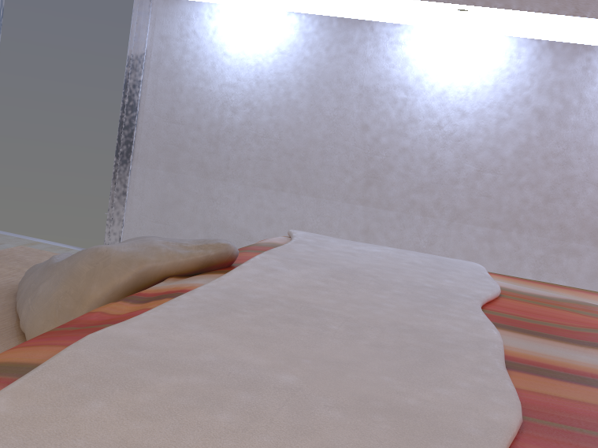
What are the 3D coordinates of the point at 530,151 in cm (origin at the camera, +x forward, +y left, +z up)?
(303, -100, 31)

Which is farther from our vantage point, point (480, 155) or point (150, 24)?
point (150, 24)

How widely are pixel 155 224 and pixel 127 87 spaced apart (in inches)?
27.2

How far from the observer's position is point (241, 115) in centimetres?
330

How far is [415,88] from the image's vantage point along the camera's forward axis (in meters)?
3.12

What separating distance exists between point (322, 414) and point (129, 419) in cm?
19

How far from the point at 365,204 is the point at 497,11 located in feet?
3.26

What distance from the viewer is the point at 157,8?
3.35 m

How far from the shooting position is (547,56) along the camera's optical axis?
298cm

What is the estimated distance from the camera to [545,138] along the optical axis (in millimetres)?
3015

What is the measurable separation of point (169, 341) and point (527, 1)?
2.44 metres

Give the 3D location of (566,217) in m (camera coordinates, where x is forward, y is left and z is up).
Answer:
(3.03, -1.14, 0.03)

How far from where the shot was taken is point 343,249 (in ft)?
5.48

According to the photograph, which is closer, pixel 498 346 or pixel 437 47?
pixel 498 346

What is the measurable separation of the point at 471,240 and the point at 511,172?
1.12 feet

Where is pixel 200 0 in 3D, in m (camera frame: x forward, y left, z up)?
(3.30, 0.47, 1.07)

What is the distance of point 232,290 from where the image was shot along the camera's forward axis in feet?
3.72

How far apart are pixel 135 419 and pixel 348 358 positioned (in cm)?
33

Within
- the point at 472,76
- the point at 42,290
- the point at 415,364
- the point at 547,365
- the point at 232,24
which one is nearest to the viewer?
the point at 415,364

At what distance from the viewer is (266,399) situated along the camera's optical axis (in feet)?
2.28

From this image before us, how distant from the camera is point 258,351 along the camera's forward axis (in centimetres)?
84

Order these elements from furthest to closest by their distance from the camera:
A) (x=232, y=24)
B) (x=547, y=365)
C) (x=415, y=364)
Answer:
(x=232, y=24)
(x=547, y=365)
(x=415, y=364)

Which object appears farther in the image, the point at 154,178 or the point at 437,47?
the point at 154,178
